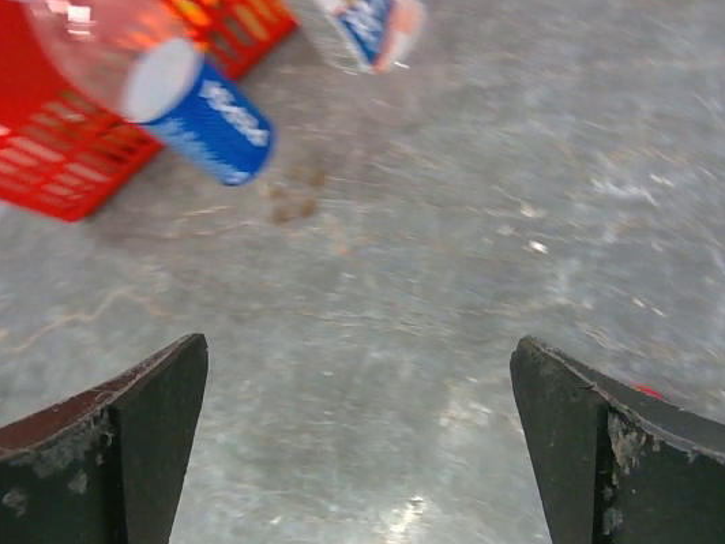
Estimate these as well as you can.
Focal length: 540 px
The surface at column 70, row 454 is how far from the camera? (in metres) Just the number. 0.08
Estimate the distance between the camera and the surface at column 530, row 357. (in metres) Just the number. 0.13
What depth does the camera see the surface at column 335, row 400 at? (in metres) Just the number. 0.34
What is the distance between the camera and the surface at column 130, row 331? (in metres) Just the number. 0.46
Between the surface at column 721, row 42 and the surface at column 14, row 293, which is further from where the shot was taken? surface at column 14, row 293
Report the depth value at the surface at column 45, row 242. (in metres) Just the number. 0.57
